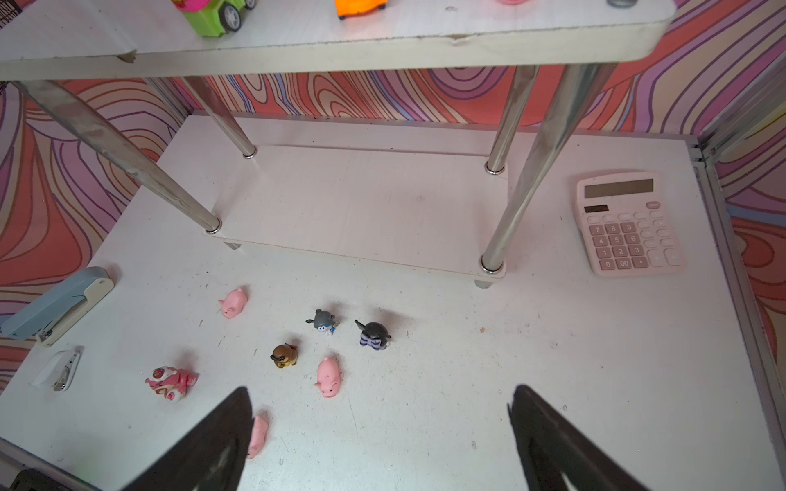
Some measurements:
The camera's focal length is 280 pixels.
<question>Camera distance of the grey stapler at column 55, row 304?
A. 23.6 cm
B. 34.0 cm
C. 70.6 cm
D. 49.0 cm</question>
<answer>D</answer>
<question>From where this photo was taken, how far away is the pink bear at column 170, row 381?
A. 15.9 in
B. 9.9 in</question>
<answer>A</answer>
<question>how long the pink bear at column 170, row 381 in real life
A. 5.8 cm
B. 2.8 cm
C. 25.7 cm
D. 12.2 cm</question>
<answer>A</answer>
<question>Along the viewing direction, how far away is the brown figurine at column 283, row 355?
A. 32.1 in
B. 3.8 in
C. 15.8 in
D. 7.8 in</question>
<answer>C</answer>
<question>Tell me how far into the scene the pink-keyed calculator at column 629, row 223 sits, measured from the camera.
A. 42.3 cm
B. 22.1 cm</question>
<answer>A</answer>
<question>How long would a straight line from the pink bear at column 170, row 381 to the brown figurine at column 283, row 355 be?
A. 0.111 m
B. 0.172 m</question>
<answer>B</answer>
